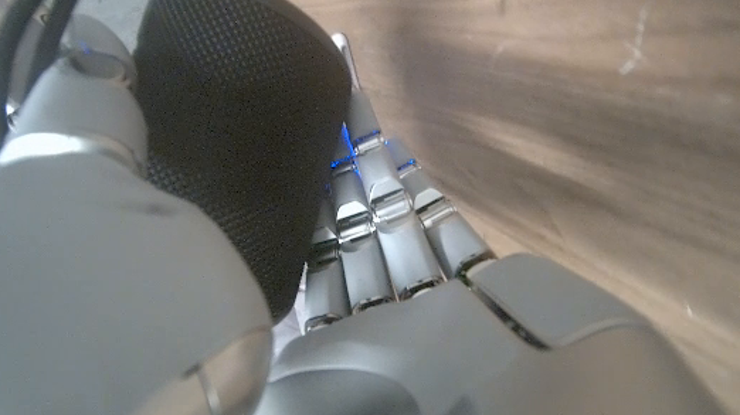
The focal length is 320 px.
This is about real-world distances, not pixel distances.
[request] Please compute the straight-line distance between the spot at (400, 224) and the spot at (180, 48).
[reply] 7.7 cm
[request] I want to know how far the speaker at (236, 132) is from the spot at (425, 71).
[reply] 16.0 cm
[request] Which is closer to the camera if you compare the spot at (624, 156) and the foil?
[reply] foil not visible
